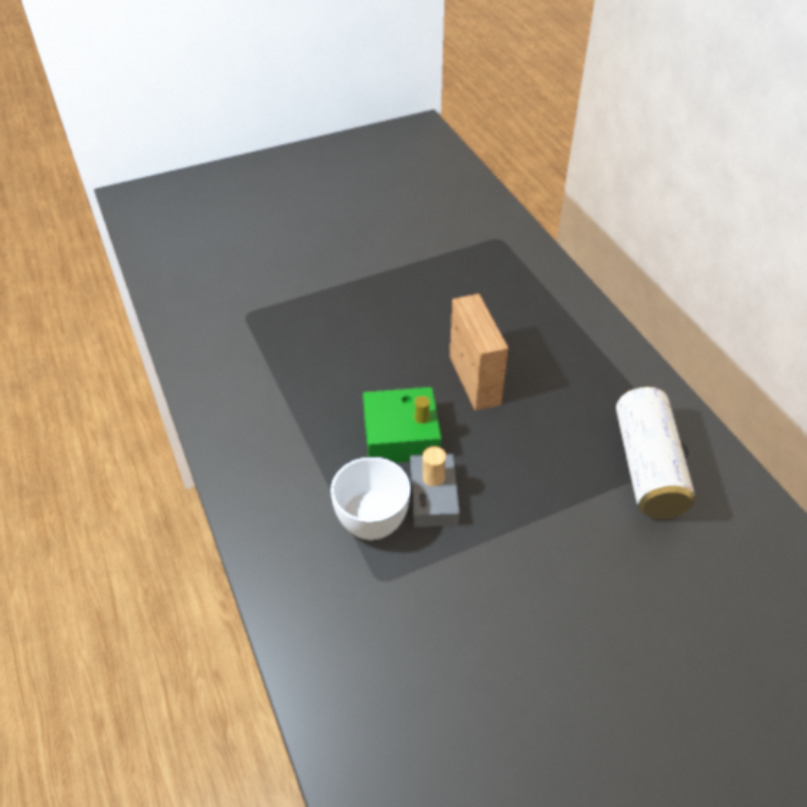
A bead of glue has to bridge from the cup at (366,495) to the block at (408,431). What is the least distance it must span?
3 centimetres.

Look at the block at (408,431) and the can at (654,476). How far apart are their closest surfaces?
19 centimetres.

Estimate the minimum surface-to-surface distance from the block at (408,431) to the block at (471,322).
4 centimetres.

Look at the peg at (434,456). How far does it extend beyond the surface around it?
3 centimetres.

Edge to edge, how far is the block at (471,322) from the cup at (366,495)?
14 centimetres.

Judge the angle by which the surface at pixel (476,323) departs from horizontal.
1 degree.

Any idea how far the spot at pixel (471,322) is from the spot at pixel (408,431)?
14 centimetres.

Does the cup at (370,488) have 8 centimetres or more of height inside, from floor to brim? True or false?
False.

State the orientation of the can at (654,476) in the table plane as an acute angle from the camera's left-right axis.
90 degrees.

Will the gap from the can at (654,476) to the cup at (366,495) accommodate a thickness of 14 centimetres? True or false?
True.

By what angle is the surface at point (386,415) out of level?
0 degrees.

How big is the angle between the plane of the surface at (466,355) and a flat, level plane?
90 degrees.

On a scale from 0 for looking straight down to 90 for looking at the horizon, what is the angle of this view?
42 degrees.

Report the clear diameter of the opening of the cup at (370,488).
7 centimetres.

